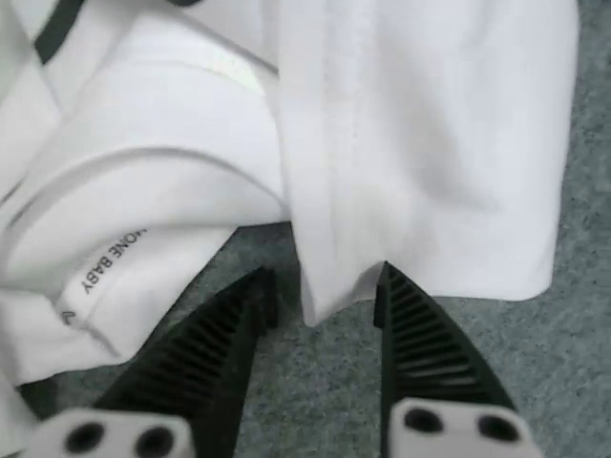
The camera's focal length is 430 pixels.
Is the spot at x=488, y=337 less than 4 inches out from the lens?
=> no
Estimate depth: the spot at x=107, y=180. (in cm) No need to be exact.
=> Around 12 centimetres.
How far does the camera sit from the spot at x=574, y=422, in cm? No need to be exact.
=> It's roughly 23 centimetres from the lens.
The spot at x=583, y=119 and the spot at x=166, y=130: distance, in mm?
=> 140 millimetres or so.
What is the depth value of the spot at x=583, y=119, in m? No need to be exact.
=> Its depth is about 0.15 metres.
